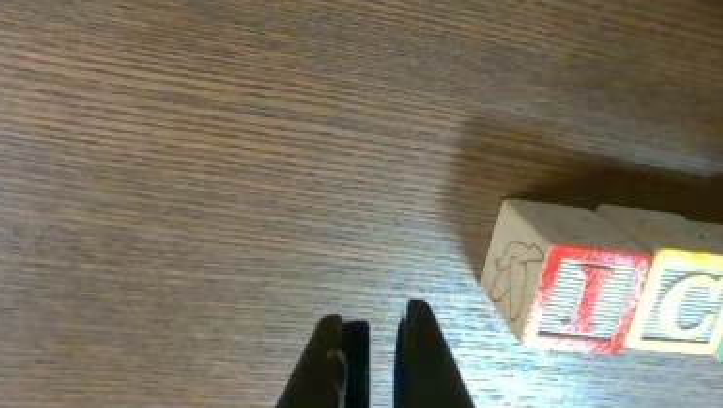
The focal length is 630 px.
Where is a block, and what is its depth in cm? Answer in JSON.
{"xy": [564, 272], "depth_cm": 15.5}
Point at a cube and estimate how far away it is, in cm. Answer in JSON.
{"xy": [679, 324], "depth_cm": 16.5}
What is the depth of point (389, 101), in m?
0.168
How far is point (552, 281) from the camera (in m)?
0.155
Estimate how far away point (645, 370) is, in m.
0.208
